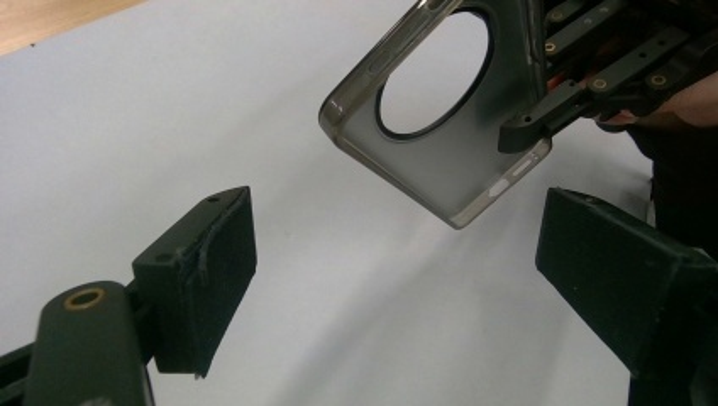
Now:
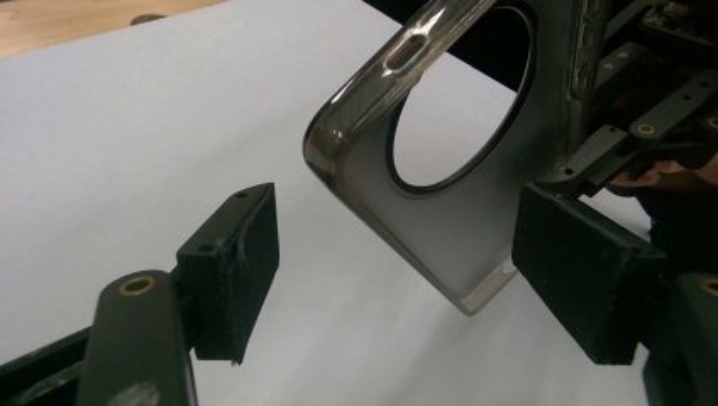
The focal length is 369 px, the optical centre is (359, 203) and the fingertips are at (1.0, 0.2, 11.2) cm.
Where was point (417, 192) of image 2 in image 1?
[405, 138]
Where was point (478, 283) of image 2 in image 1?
[468, 203]
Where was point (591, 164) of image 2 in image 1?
[547, 114]
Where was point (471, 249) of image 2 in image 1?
[460, 177]
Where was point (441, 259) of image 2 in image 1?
[432, 187]
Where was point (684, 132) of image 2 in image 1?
[634, 86]
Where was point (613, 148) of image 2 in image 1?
[568, 100]
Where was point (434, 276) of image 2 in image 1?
[426, 203]
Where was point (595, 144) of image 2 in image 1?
[554, 96]
